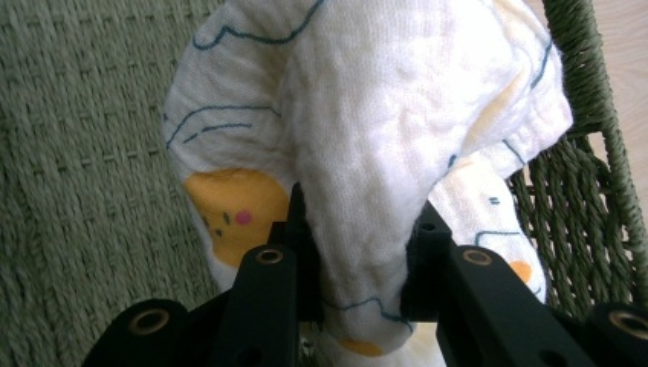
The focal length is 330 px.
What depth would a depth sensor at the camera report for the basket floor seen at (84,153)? The basket floor seen at (84,153) is at a depth of 17.2 centimetres.
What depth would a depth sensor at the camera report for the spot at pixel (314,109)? The spot at pixel (314,109) is at a depth of 7.4 centimetres.
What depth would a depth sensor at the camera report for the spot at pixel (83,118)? The spot at pixel (83,118) is at a depth of 17.3 centimetres.
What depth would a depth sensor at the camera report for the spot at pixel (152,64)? The spot at pixel (152,64) is at a depth of 18.6 centimetres.
